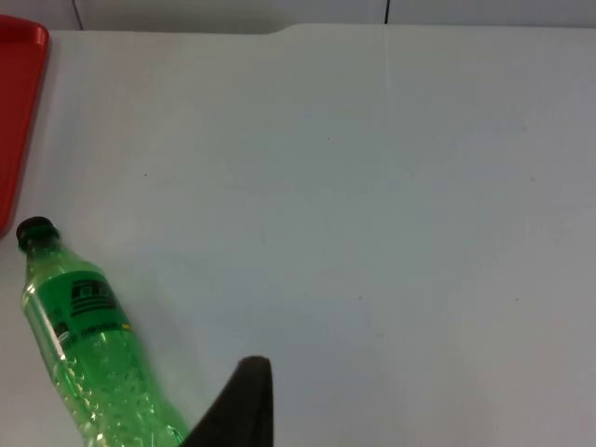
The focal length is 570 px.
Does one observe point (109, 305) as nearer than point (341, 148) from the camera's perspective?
Yes

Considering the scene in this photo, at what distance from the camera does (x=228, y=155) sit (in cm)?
57.7

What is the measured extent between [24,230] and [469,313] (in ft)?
1.185

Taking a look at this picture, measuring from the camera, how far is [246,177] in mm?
557

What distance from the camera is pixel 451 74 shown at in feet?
2.189

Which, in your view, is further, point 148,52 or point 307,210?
point 148,52

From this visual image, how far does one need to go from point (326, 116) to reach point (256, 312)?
259mm

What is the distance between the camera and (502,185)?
21.52 inches

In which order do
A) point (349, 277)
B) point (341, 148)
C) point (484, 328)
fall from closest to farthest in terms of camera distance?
point (484, 328) → point (349, 277) → point (341, 148)

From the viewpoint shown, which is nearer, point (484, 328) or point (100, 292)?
point (100, 292)

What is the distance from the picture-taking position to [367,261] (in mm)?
489

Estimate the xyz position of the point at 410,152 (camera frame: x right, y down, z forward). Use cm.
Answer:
(11.5, -8.9, 57.9)

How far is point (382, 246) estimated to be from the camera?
1.637 feet

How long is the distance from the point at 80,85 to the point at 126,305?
32.2 centimetres

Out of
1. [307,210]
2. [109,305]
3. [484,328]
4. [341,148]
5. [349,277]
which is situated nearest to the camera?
[109,305]

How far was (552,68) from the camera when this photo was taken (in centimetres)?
67.3

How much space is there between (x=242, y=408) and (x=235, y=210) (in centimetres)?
44.4

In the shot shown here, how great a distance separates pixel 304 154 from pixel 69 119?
259 mm

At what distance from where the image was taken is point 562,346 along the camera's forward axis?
0.435m

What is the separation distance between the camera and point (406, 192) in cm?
54.3

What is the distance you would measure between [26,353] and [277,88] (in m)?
0.384

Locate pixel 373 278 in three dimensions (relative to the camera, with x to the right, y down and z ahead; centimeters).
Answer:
(6.5, 3.3, 47.6)

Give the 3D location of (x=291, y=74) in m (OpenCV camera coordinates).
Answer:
(-0.007, -0.195, 0.669)
